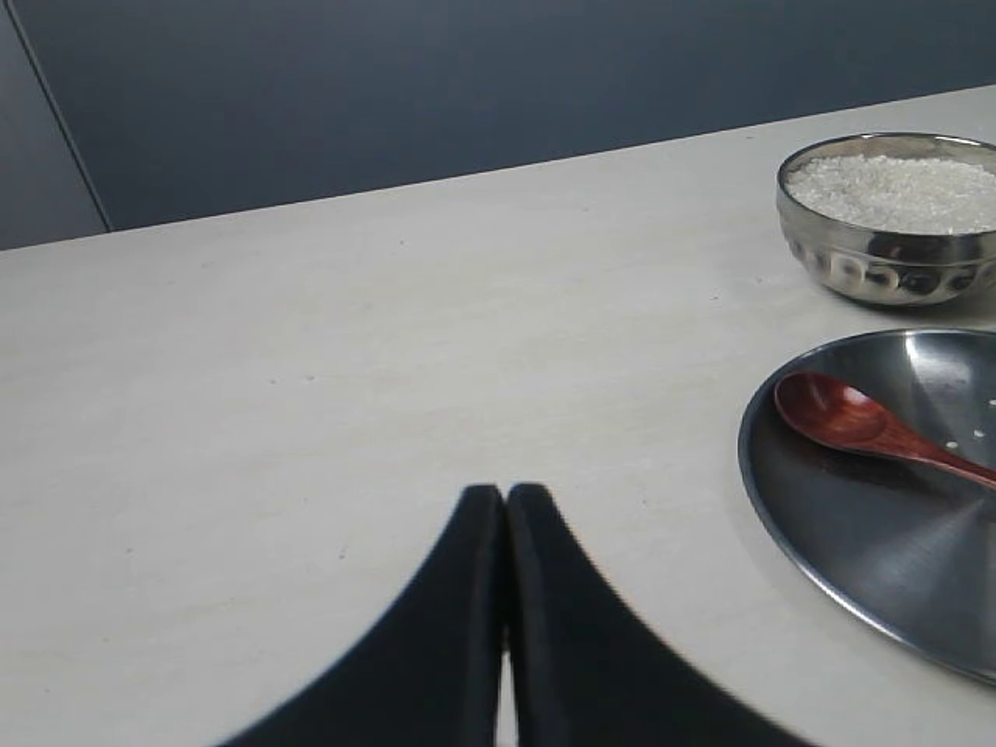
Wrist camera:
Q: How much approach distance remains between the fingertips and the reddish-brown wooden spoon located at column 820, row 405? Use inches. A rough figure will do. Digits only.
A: 9
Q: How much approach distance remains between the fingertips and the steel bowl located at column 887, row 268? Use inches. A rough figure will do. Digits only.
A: 11
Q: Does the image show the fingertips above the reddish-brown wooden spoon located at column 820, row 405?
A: no
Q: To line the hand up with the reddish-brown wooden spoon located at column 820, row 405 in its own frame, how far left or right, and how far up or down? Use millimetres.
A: right: 154, down: 87
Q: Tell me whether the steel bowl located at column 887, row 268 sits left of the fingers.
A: no
